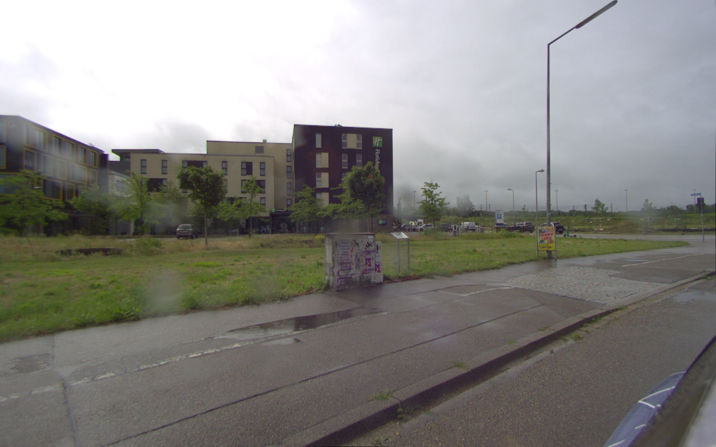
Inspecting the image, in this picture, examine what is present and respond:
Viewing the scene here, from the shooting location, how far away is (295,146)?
56.2m

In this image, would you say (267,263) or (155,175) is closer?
(267,263)

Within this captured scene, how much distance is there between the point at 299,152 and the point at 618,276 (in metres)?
50.2

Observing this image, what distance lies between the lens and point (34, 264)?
46.4ft

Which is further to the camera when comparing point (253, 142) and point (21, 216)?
point (253, 142)

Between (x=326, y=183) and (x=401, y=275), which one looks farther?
(x=326, y=183)

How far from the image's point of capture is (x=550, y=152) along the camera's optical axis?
573 inches

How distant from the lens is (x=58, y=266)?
1293 centimetres

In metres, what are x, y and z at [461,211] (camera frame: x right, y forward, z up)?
(16.39, 56.13, 1.15)

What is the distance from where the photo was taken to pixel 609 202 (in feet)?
237

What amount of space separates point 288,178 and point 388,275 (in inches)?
2434

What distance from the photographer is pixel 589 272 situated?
1077cm

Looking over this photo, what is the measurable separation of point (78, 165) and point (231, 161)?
86.7 ft

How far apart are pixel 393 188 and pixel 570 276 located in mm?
49472

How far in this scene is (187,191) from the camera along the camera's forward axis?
2101 cm

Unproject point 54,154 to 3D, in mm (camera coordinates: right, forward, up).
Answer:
(-46058, 57007, 9563)

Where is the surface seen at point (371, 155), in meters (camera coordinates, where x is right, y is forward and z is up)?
(2.91, 58.48, 9.63)

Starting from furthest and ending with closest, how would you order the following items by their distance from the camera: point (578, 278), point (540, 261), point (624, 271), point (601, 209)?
point (601, 209) > point (540, 261) > point (624, 271) > point (578, 278)

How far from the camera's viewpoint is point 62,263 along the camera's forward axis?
14.3 meters

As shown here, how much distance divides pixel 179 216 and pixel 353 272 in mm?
52250

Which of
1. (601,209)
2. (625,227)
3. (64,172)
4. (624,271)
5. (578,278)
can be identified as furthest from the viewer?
(601,209)

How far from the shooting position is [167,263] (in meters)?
13.3

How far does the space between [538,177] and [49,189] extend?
6835 centimetres
